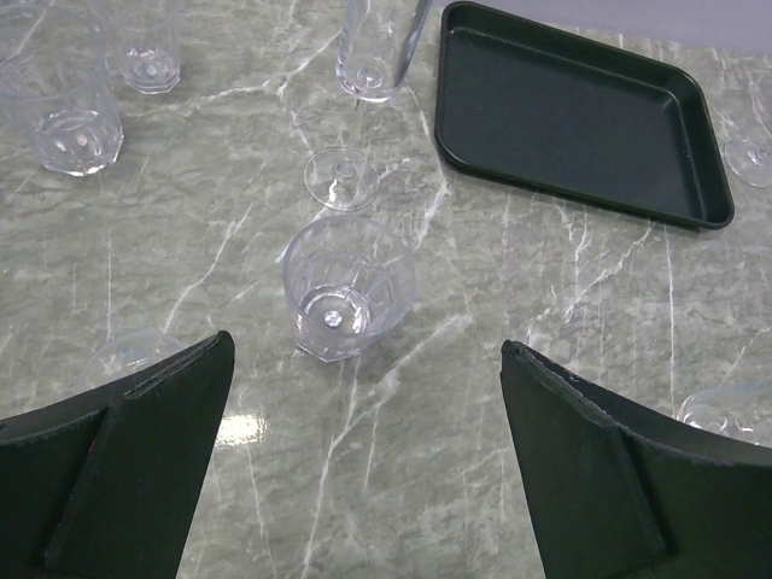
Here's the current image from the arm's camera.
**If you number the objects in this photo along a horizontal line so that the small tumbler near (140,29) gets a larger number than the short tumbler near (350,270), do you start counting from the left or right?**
right

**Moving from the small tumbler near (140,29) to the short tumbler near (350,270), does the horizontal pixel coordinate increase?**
yes

